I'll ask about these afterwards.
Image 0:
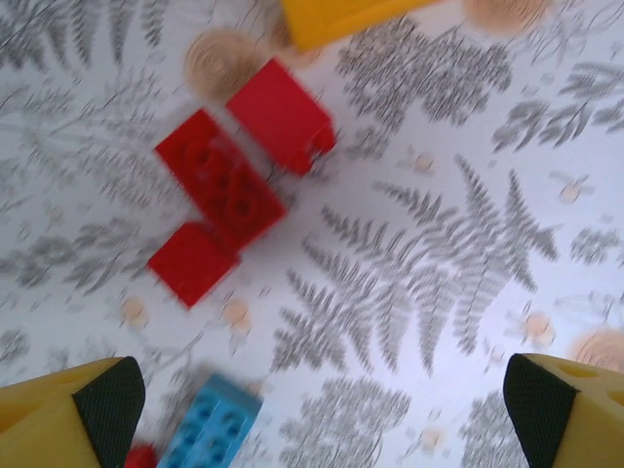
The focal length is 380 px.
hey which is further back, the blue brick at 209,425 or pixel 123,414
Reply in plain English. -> The blue brick at 209,425 is further.
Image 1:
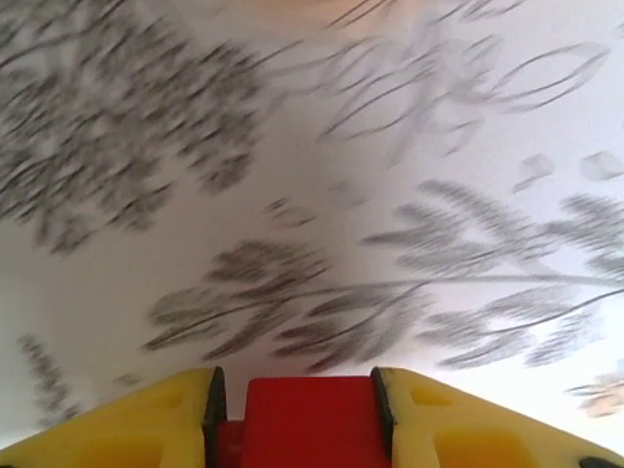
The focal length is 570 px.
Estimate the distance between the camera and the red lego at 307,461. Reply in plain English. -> It's about 75 millimeters away.
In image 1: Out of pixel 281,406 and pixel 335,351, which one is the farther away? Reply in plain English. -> Pixel 335,351 is the more distant one.
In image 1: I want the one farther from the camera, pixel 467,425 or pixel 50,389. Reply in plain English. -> Looks like pixel 50,389.
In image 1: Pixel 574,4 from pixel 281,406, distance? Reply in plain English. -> It's about 81 millimeters.
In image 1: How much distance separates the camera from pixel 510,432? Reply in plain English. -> I'd say 72 millimeters.
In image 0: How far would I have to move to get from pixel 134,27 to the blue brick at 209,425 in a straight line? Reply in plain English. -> Straight line: 211 millimeters.
